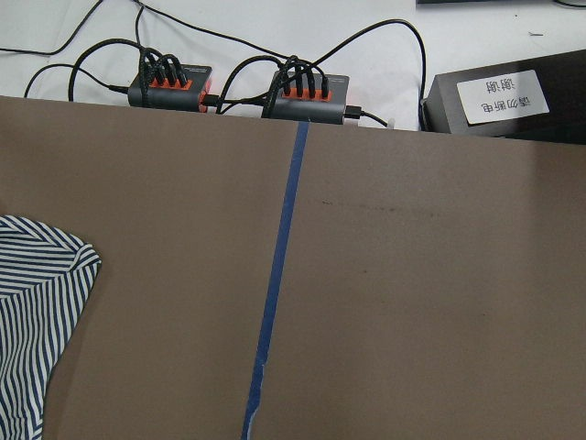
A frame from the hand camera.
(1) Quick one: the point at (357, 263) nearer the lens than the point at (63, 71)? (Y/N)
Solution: Y
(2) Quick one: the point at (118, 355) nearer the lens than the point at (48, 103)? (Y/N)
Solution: Y
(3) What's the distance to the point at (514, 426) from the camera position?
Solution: Its depth is about 0.321 meters.
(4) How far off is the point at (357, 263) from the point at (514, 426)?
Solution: Around 0.170 meters.
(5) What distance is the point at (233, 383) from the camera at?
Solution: It's 0.350 meters away.
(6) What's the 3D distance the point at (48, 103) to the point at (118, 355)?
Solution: That's roughly 0.275 meters.
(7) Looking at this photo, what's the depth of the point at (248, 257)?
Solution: Roughly 0.379 meters from the viewpoint.
